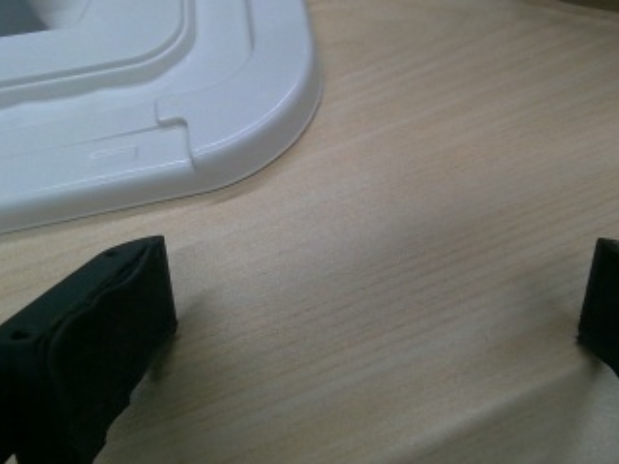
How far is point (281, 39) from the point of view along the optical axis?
124 mm

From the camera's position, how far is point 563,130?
11.8 centimetres

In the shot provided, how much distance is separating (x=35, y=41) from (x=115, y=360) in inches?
4.28

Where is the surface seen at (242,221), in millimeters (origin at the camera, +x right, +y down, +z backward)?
(-17, -3, -112)

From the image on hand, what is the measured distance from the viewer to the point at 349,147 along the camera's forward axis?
120 millimetres

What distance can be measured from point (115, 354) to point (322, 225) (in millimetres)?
58

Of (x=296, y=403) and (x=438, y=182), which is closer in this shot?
(x=296, y=403)

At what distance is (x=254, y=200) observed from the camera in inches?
4.50

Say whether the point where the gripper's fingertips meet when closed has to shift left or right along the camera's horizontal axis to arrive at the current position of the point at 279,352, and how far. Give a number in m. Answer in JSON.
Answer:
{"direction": "left", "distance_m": 0.025}

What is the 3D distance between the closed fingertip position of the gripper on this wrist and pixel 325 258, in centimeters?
1.5

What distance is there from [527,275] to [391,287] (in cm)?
3.4

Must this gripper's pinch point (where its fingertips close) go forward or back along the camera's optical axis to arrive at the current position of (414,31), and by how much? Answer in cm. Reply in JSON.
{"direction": "forward", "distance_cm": 2.7}

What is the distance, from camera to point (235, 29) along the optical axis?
0.13 metres

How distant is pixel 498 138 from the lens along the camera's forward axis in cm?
11.8

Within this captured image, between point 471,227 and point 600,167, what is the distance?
1.72 inches

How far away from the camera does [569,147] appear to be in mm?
116

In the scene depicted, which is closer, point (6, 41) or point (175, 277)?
point (175, 277)

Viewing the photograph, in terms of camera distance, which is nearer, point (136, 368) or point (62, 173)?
point (136, 368)

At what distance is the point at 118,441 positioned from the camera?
0.300 ft

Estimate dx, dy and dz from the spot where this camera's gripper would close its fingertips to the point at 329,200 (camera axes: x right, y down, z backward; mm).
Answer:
(-12, -15, -2)

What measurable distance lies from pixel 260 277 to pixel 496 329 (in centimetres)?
5.8

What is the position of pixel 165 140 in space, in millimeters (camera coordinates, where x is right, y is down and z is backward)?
(-37, -24, -112)

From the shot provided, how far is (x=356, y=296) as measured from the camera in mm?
102

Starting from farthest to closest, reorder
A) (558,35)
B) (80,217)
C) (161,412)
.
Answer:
(558,35), (80,217), (161,412)

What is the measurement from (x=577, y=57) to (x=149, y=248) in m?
0.14

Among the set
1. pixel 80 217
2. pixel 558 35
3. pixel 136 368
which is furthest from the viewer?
pixel 558 35

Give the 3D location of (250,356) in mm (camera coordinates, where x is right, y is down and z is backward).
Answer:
(-13, 29, -97)
